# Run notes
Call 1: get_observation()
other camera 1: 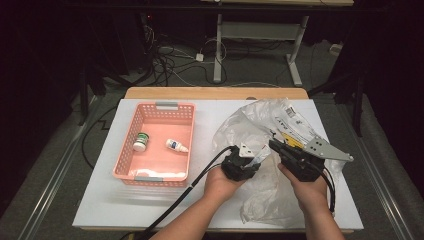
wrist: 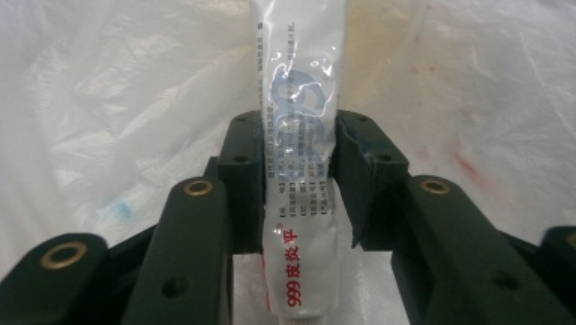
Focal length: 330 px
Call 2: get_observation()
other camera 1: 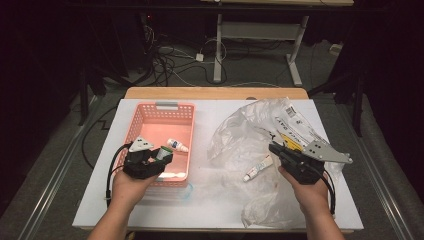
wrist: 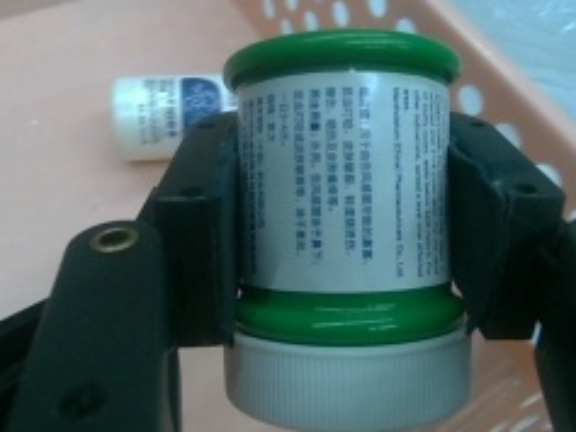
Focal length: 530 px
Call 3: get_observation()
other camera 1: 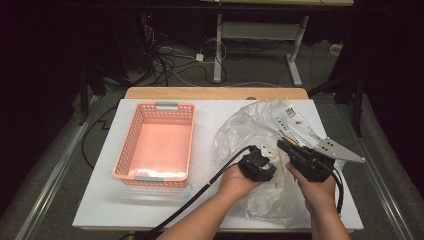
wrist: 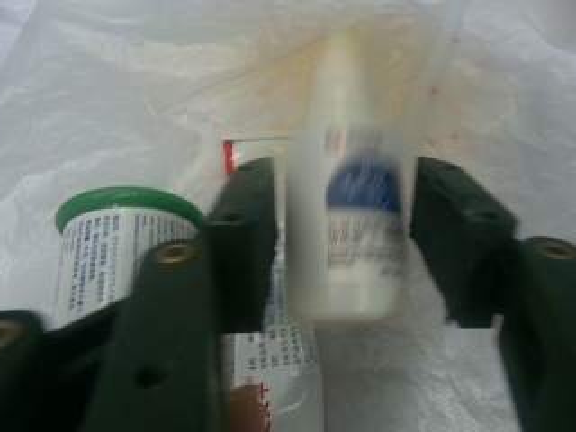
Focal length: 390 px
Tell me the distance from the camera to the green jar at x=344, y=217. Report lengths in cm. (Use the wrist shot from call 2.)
8.2 cm.
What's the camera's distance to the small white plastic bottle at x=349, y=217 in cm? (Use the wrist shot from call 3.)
Estimated at 7.9 cm.
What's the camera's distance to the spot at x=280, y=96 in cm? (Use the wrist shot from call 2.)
Estimated at 8.5 cm.
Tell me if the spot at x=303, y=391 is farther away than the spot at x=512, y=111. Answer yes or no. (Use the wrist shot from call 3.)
no
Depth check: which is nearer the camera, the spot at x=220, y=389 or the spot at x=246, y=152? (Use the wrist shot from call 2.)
the spot at x=246, y=152
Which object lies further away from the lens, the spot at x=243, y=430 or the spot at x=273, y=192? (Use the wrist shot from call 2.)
That would be the spot at x=243, y=430.
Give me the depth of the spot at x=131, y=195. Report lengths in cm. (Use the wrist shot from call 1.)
Estimated at 12.3 cm.
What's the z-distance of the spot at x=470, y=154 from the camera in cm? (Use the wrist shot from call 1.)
Around 15.6 cm.
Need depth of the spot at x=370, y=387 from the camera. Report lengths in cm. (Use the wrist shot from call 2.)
The camera is 7.9 cm from the spot at x=370, y=387.
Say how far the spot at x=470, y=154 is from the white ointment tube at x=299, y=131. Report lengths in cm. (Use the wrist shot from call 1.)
Roughly 10.7 cm.
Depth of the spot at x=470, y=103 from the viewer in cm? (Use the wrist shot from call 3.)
16.1 cm, roughly.
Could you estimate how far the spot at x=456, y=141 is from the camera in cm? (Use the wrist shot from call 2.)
Somewhere near 9.4 cm.
